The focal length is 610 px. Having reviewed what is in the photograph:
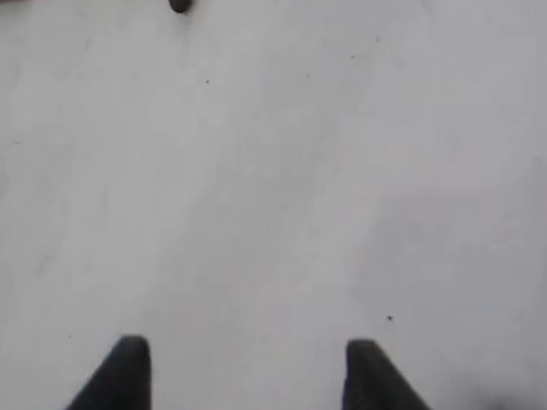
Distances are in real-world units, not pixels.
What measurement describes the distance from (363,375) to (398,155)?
0.229 feet

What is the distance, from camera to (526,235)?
0.457ft

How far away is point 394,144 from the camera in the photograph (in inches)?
6.21

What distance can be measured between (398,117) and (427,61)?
15mm

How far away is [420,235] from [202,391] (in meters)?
0.075

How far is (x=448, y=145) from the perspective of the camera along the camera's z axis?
0.151 metres

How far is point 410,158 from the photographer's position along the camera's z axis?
155 mm

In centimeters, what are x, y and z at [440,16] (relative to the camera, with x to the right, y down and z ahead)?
(4.1, -4.7, 15.4)

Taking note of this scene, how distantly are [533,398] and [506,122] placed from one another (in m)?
0.061

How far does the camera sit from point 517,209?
0.141 metres

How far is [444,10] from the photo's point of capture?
154 millimetres

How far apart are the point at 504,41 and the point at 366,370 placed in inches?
3.44

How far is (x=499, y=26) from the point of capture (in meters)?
0.147

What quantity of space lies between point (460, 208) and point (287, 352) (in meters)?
0.058

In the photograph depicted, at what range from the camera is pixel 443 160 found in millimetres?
151

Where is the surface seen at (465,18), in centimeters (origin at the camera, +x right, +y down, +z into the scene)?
(4.7, -4.5, 15.1)

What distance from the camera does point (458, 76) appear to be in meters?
0.149

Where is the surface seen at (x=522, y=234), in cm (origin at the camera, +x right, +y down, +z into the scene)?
(5.6, 0.7, 14.0)
